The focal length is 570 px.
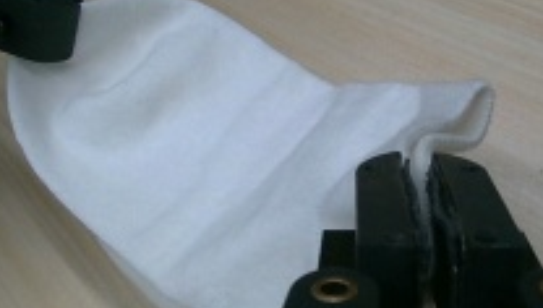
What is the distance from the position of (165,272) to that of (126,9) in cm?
9.2

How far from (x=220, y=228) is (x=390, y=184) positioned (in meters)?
0.084

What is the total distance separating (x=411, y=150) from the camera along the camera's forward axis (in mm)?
115

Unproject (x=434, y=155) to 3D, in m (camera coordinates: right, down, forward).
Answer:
(0.031, 0.000, 0.106)

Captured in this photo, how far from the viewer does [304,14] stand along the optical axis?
0.247 metres

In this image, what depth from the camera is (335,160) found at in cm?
14.7

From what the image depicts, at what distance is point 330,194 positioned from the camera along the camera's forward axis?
0.458 feet

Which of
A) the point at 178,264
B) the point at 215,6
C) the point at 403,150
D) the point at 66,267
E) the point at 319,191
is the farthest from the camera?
the point at 215,6

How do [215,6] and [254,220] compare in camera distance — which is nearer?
[254,220]

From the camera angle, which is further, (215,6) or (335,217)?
(215,6)

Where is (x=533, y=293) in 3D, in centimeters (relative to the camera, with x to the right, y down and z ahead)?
(3.2, 1.7, 6.4)

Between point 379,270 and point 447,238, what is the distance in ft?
0.041

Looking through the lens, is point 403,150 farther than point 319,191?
No

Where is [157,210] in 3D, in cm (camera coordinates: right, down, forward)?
(-3.4, 1.7, 18.1)

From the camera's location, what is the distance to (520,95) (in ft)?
0.608

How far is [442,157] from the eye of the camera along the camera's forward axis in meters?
0.101

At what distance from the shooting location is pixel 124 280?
206 mm

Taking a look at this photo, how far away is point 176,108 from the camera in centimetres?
19.3

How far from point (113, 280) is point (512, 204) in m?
0.137

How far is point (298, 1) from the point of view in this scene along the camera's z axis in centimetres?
25.2

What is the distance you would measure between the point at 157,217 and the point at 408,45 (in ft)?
0.369

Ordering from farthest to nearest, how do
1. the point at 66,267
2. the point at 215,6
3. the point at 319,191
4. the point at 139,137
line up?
the point at 215,6 > the point at 66,267 > the point at 139,137 > the point at 319,191
